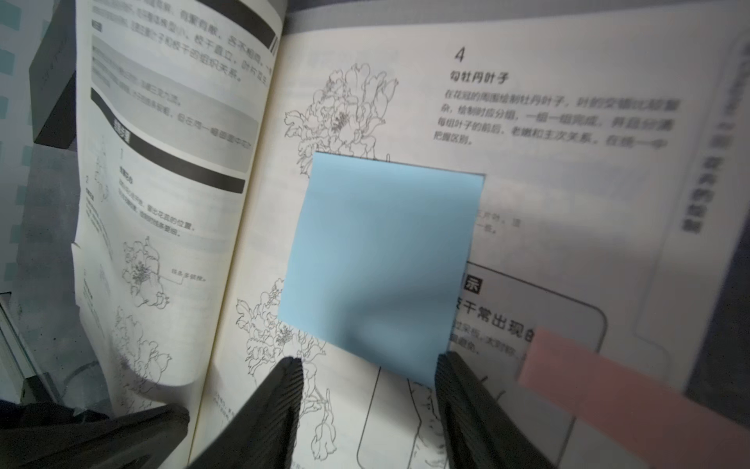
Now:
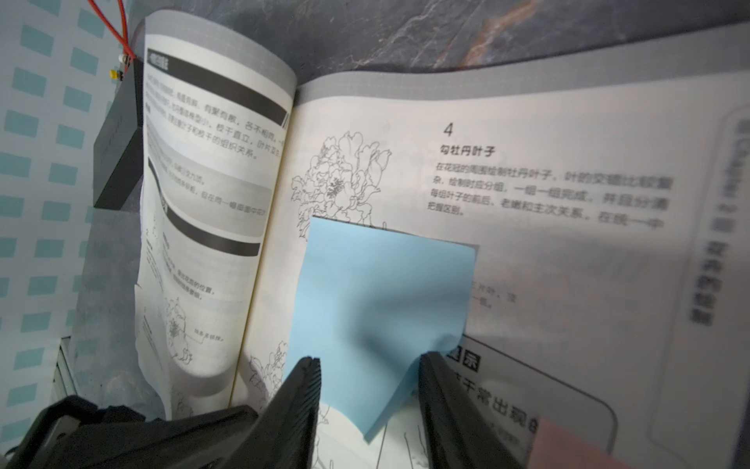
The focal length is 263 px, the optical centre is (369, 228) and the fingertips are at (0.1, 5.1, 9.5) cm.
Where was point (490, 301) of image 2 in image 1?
[495, 227]
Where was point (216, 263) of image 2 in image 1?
[196, 196]
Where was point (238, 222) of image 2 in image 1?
[220, 152]
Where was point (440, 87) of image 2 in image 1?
[452, 9]
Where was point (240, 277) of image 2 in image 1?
[224, 214]
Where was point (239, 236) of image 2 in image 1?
[222, 168]
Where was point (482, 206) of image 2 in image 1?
[491, 134]
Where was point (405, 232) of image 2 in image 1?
[410, 164]
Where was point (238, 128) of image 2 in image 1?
[220, 42]
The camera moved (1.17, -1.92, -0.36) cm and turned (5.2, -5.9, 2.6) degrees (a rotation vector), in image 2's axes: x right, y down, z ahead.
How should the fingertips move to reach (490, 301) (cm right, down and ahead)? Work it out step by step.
In image 1: (495, 227)
Lens distortion: small
With the camera's turn undone = (495, 227) rotated by (-5.2, 5.9, -2.6) degrees = (531, 245)
Parallax in y = 245 - 301 = -56 px
Pixels from centre = 245 - 228 = 17 px
Depth = (focal length * move down - pixels from centre * move ahead) / parallax = (263 * (-1.92) - 17 * (-0.36)) / (-56) = (-504.96 - (-6.12)) / (-56) = -498.84 / (-56) = 8.9 cm
Right of the camera ≈ 4.1 cm
Down from the camera ≈ 2.3 cm
Offset = (right, down, depth) - fingertips = (4.1, 2.3, 8.9) - (0.1, 5.1, 9.5) = (4.0, -2.8, -0.6) cm
If I closed now, would that point be between the fingertips? no
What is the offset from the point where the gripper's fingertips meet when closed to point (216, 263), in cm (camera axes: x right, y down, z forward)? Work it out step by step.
In image 1: (196, 196)
Lens distortion: small, but non-square pixels can throw off triangulation
Depth by eye ≈ 13.9 cm
Right of the camera ≈ -8.1 cm
Down from the camera ≈ 1.7 cm
Offset = (right, down, depth) - fingertips = (-8.1, 1.7, 13.9) - (0.1, 5.1, 9.5) = (-8.2, -3.4, 4.4) cm
If I closed now, would that point be between the fingertips? no
